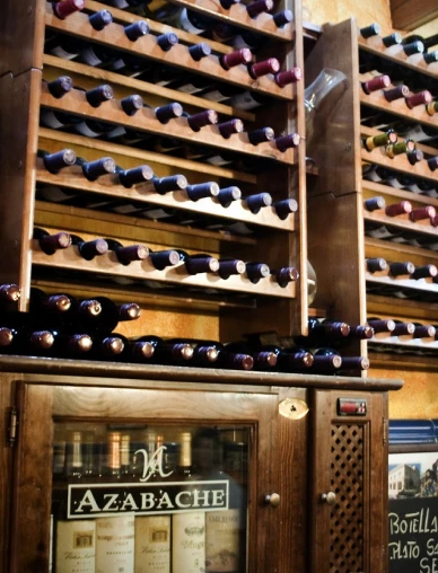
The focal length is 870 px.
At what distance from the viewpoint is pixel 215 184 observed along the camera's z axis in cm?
220

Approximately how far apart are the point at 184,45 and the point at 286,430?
1067 millimetres

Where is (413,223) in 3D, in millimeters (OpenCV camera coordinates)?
(658, -211, 2916)

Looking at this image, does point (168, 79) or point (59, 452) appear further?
point (168, 79)

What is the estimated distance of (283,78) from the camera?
245cm

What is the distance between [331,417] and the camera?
7.31ft

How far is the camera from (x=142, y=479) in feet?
6.29

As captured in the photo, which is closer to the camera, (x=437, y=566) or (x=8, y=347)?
(x=8, y=347)

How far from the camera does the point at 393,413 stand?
3.22 metres

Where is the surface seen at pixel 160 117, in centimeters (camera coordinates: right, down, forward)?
(-15, -43, 219)

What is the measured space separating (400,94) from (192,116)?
915 mm

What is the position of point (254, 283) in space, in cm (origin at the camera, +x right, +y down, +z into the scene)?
(10, -1, 234)

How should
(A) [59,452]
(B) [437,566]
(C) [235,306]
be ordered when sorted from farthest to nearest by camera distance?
(B) [437,566]
(C) [235,306]
(A) [59,452]

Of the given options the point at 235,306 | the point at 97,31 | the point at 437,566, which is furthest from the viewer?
the point at 437,566

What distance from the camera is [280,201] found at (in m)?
2.45

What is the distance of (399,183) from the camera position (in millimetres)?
3032

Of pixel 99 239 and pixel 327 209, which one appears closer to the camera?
pixel 99 239

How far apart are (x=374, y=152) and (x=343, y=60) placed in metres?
0.32

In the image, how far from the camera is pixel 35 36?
2.00 m

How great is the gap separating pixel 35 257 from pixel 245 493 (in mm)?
730

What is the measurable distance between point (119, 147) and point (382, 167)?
1.07m

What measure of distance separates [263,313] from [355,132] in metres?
0.67

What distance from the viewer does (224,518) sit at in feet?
6.66
